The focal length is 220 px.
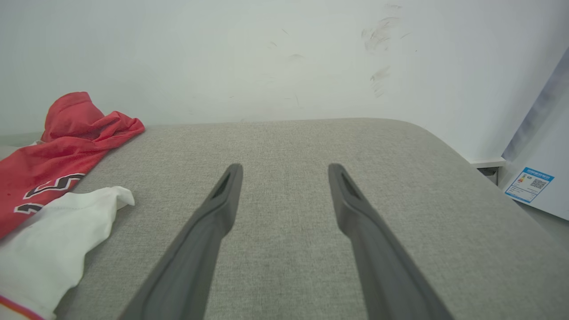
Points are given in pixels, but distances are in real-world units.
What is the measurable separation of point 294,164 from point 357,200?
0.601ft

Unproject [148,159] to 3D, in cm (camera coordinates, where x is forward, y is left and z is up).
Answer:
(27.0, 17.2, -0.3)

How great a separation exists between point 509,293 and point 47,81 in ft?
2.776

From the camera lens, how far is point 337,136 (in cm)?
32.8

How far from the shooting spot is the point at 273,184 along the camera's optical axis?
0.233 metres

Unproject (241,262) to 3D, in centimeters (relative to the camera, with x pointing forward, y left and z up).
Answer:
(16.4, 3.2, -8.0)

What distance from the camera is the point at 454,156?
0.983ft

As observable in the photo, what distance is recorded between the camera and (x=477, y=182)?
0.253 meters

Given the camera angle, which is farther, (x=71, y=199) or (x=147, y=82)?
(x=147, y=82)

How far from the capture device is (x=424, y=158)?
0.287 m

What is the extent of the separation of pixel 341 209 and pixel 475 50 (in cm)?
69.6

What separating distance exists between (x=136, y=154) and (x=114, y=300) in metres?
0.193

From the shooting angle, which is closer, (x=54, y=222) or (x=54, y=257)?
(x=54, y=257)

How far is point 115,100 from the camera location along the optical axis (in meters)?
0.520

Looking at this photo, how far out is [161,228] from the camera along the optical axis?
7.35 inches

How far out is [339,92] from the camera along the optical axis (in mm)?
556

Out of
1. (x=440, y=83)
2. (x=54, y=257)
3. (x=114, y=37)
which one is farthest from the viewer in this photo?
(x=440, y=83)
